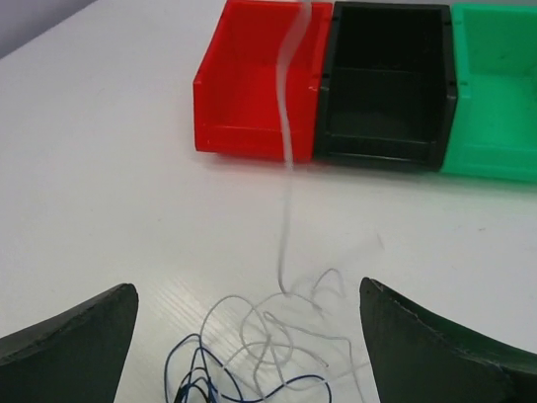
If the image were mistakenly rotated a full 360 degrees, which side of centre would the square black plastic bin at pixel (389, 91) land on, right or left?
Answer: Right.
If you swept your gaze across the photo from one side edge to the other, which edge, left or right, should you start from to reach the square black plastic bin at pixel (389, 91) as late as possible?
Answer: Left.
